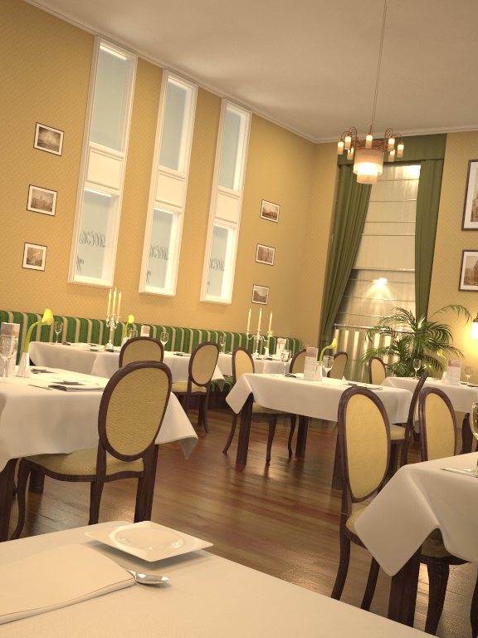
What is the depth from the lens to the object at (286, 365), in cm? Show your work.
Opposite edges: (283, 349), (283, 377)
Real span across the line of sight ~ 23.6 cm
Span in pixels = 377 - 349 = 28 px
Focal length ~ 740 px
Depth = focal length * real span / span in pixels = 740 * 23.6 / 28 = 623.7 cm
